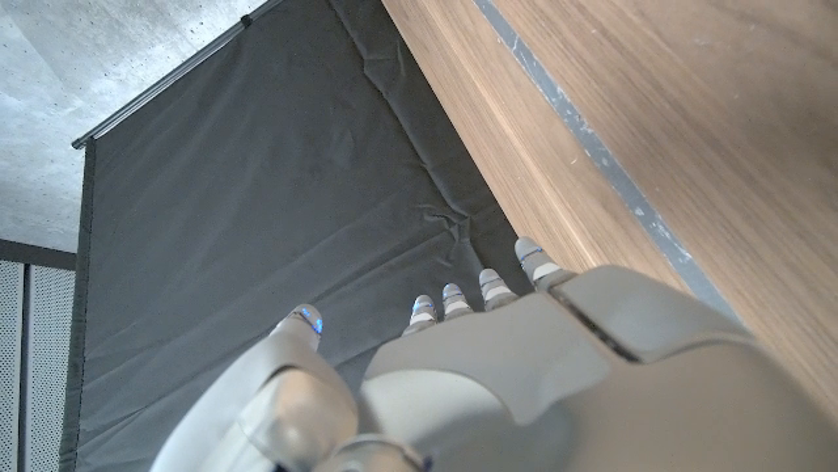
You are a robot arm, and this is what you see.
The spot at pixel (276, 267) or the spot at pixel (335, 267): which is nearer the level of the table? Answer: It's the spot at pixel (335, 267).
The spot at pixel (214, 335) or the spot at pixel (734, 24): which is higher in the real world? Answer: The spot at pixel (214, 335) is higher.
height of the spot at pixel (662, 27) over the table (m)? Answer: Its height is 0.000 metres.
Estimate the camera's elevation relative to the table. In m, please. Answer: The camera is at 0.128 metres.
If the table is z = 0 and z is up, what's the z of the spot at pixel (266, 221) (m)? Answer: Its height is 0.400 metres.
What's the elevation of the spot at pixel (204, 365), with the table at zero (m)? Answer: Its height is 0.564 metres.
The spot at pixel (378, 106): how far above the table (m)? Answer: Its height is 0.113 metres.
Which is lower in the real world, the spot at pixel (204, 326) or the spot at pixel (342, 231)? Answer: The spot at pixel (342, 231) is lower.
